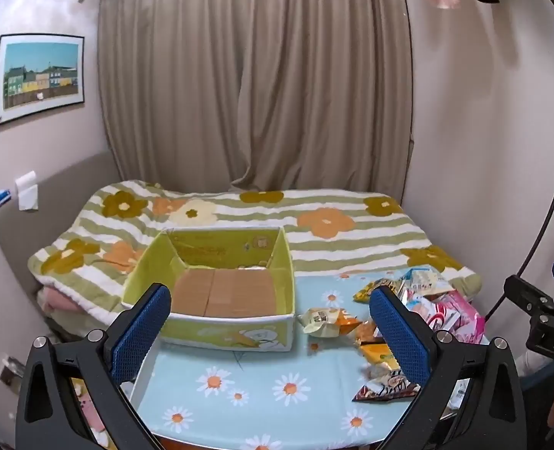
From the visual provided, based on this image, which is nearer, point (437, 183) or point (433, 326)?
point (433, 326)

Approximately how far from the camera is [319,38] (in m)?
1.073

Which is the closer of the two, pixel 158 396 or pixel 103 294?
pixel 158 396

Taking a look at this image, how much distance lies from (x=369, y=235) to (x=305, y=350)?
2.538 feet

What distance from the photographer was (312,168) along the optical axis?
1.553m

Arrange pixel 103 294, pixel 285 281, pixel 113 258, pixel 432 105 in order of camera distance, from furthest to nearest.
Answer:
pixel 432 105
pixel 113 258
pixel 103 294
pixel 285 281

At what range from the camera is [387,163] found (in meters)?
1.464

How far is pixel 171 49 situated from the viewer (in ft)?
3.658

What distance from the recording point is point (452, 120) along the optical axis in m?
0.868

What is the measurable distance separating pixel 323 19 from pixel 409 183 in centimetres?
121.4

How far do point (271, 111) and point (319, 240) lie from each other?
867mm

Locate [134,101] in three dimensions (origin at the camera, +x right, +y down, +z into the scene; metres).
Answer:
(-0.989, -0.856, 1.249)

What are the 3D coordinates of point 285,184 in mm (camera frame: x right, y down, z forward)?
(62, -292, 1671)

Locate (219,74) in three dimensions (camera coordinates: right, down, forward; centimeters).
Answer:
(-35.9, -94.9, 124.0)

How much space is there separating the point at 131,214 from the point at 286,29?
142.2 centimetres

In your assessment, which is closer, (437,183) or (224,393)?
(224,393)

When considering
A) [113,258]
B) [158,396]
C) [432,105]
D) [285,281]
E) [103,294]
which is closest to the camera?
[158,396]

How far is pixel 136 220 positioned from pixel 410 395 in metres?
1.334

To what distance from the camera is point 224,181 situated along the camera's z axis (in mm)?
1628

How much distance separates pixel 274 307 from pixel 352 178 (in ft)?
4.461

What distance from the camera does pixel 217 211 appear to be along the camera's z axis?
1271 millimetres

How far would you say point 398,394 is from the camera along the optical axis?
273 millimetres

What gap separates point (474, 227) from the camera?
2.622ft
